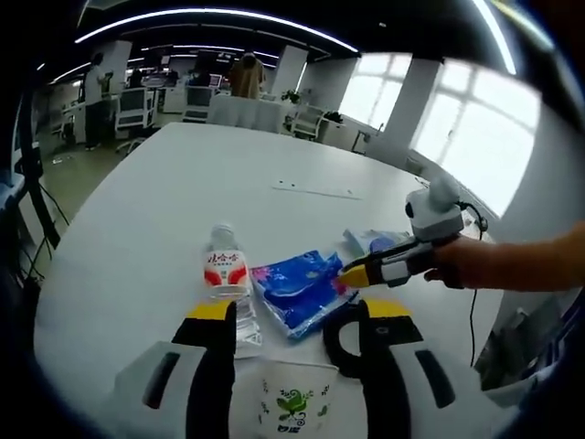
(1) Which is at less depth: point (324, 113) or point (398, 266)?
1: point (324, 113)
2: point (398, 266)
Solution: 2
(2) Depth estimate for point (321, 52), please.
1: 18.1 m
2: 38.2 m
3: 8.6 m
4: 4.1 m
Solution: 4
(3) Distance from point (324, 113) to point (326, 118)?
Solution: 0.1 m
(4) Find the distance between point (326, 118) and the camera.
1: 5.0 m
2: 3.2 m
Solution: 2
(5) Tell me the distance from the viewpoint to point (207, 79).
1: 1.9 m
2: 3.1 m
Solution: 1
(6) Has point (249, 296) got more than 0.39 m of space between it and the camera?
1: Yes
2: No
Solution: 2
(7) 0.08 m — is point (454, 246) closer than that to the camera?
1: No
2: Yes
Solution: 1
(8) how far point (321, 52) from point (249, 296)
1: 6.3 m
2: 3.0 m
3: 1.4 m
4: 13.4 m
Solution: 1
